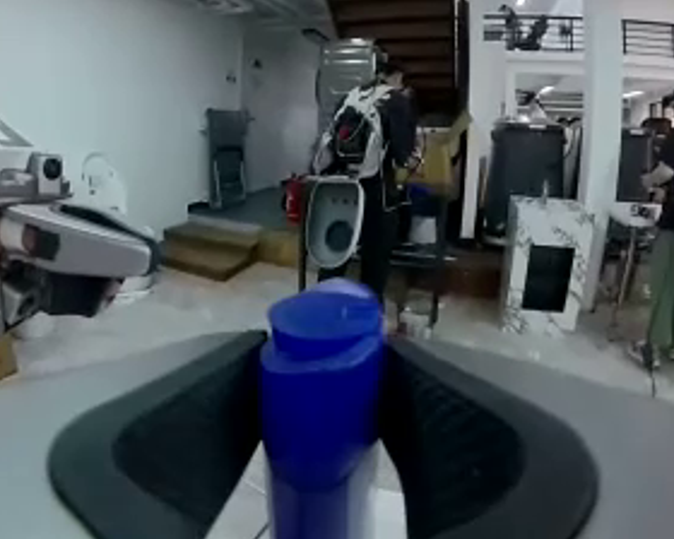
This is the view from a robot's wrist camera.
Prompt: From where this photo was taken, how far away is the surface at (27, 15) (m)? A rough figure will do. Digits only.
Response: 1.6

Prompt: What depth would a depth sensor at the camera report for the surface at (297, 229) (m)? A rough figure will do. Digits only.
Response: 3.4

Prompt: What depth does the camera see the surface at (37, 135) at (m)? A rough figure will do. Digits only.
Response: 2.0

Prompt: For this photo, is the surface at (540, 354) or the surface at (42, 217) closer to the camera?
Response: surface at (42, 217)

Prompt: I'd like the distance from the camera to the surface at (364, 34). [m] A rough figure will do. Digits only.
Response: 3.3

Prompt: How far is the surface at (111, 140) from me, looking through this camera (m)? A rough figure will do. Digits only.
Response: 2.6

